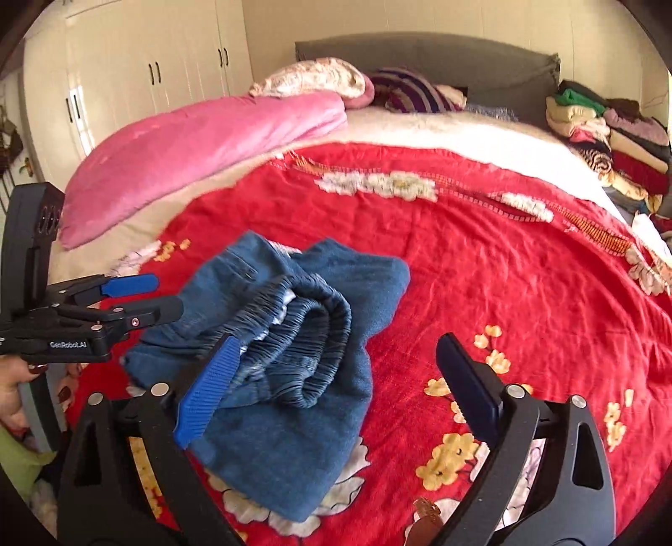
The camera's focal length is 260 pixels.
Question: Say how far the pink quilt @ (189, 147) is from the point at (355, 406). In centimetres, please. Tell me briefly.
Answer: roughly 70.6 cm

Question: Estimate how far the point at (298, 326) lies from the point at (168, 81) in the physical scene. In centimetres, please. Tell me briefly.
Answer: Looks like 257.3 cm.

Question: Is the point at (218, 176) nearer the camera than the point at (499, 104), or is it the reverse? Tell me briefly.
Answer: That would be the point at (218, 176).

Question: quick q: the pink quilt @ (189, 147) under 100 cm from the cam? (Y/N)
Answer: Y.

